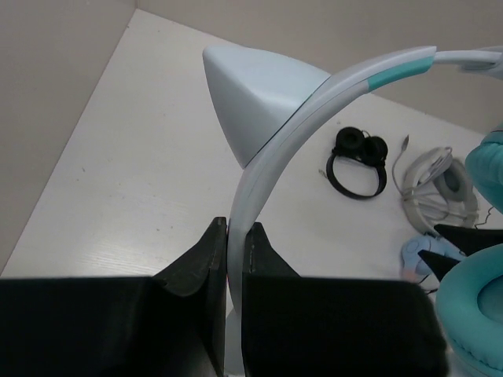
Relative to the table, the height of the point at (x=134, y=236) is 0.0 cm.
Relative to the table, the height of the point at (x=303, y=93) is 50.4 cm.
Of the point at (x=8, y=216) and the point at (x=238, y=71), the point at (x=238, y=71) is higher.
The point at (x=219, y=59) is 49.3 cm above the table.
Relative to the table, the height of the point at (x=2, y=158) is 14.4 cm.
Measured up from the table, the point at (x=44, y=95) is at 13.6 cm.
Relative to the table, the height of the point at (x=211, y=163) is 0.0 cm.
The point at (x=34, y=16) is 23.3 cm above the table.
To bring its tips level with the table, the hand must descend 45.0 cm.
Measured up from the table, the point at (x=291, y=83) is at 50.3 cm.
